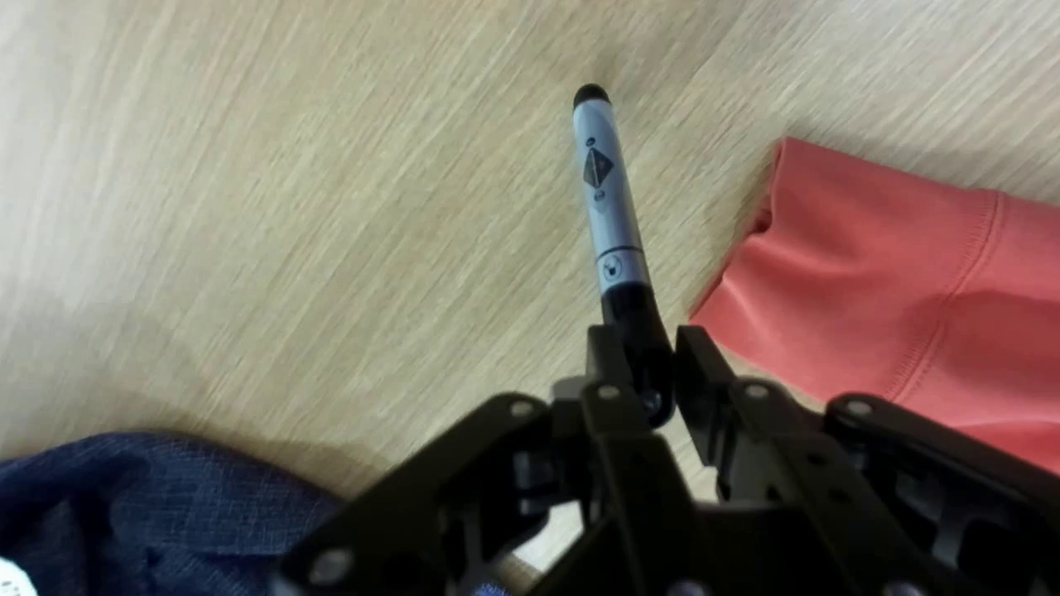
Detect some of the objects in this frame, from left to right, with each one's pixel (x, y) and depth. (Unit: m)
1. dark blue denim fabric: [129, 514]; 0.326 m
2. red cloth: [939, 302]; 0.221 m

